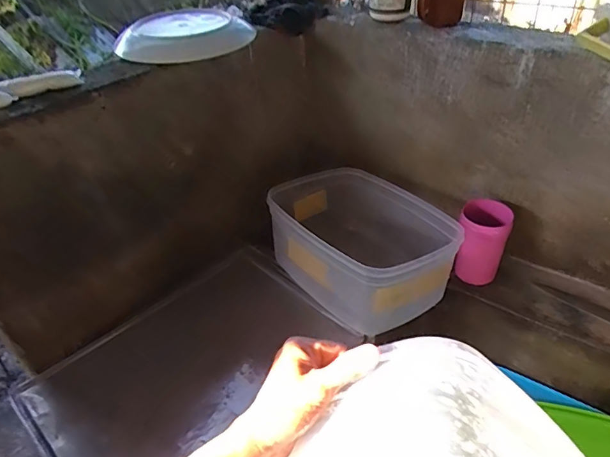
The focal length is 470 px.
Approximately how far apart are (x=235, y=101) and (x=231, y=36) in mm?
121

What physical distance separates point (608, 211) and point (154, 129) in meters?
0.746

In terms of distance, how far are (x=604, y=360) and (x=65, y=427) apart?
2.743 feet

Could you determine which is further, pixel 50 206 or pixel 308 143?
pixel 308 143

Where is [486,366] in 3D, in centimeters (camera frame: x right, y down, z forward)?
(12.9, 9.8, 31.8)

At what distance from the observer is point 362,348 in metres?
0.325

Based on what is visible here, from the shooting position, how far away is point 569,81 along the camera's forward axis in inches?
26.74

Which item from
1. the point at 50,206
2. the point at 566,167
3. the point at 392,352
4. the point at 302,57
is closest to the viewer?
the point at 392,352

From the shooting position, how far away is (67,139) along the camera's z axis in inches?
25.76

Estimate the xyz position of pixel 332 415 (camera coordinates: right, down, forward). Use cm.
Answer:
(2.0, 13.5, 32.6)

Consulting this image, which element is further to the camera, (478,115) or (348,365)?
(478,115)

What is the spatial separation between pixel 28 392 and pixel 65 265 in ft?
0.647

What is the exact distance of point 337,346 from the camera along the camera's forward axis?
0.364 m

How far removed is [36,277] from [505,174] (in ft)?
2.512

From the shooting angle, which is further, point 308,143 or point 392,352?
point 308,143

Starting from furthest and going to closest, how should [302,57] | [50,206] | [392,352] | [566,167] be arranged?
1. [302,57]
2. [566,167]
3. [50,206]
4. [392,352]

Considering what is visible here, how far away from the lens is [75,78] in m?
0.657

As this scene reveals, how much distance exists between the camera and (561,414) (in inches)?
28.31

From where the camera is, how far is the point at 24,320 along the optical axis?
2.216ft

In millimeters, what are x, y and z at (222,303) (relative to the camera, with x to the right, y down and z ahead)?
(-152, 139, 861)

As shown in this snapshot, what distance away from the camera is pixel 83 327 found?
2.450 ft

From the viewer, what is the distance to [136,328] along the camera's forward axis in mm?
797

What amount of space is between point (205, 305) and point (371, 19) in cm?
59.6
